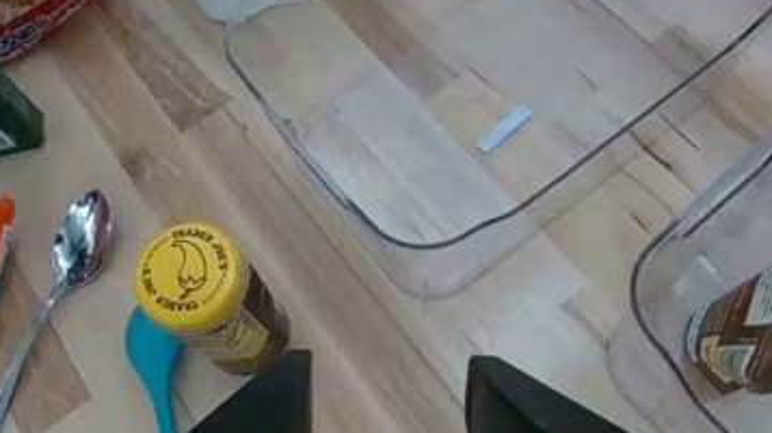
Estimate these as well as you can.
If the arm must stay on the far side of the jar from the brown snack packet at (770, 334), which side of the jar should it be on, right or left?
left
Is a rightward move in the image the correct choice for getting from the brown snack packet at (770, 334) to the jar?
no
